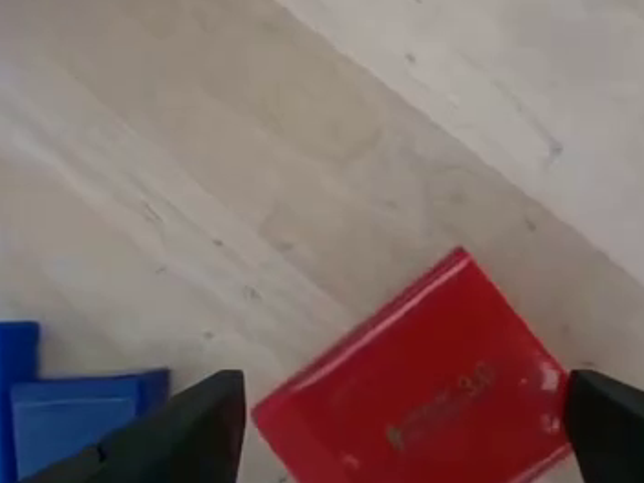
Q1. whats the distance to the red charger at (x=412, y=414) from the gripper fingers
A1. 0.4 cm

